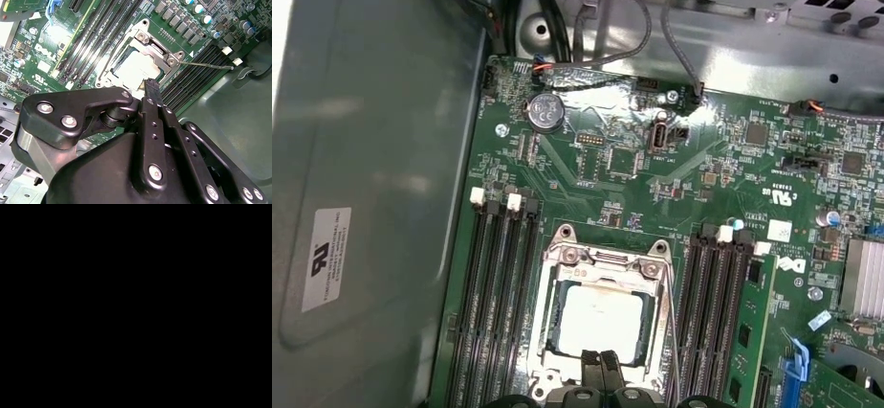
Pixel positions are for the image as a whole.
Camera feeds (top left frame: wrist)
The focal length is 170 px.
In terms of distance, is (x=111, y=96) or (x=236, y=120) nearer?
(x=111, y=96)

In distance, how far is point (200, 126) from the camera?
20.6cm

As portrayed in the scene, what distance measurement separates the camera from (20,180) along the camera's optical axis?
0.617 ft

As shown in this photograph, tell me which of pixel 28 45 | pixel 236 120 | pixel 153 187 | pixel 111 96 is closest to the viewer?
pixel 153 187

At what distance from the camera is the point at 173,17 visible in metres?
0.174

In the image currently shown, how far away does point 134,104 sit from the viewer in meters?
0.123

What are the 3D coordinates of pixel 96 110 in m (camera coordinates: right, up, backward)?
(-0.023, -0.005, -0.096)

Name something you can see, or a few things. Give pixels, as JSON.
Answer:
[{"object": "thin wire lever", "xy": [206, 65]}]

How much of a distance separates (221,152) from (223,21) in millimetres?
149

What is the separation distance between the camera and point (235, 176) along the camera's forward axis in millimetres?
89

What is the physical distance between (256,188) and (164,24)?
16.5 centimetres

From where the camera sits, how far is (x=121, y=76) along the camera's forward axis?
0.674 ft

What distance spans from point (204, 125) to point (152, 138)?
0.456ft

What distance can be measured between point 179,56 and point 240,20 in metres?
0.073

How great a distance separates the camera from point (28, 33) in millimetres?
186

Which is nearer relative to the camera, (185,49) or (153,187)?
(153,187)

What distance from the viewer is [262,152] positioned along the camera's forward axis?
0.135 meters

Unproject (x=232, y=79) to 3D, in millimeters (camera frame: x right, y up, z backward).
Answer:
(120, 27, -208)
